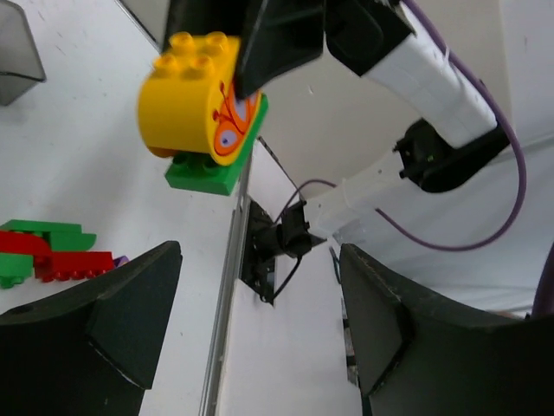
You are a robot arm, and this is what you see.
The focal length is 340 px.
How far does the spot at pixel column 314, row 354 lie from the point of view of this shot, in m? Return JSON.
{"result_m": 0.778}
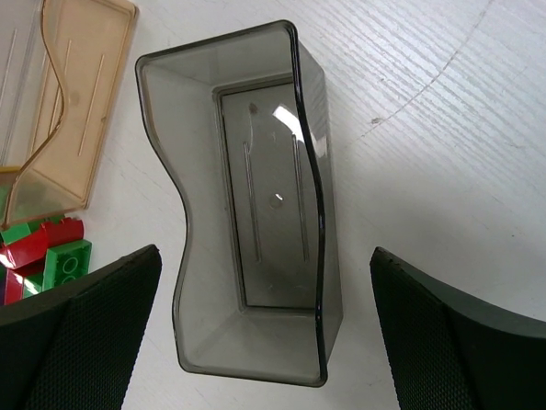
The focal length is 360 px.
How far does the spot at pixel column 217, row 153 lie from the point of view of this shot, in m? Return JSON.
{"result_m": 0.236}
